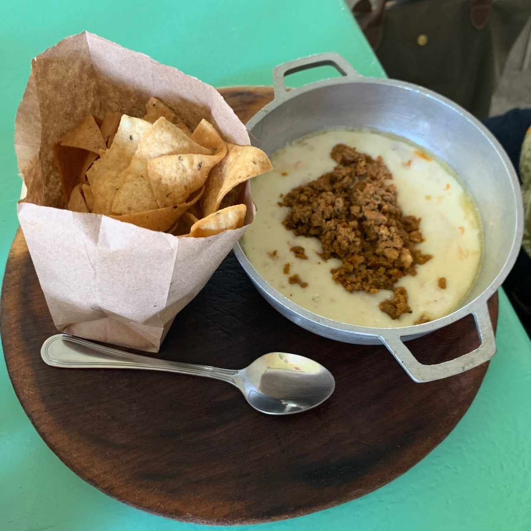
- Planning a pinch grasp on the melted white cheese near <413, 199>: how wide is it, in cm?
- 14.0 centimeters
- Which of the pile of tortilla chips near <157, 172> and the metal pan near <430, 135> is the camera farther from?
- the metal pan
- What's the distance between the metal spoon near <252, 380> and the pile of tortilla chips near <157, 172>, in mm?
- 123 millimeters
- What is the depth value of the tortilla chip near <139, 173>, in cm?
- 44.4 centimeters
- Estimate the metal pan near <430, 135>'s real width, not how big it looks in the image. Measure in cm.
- 18.0 centimeters
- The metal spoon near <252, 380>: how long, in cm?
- 16.0 centimeters
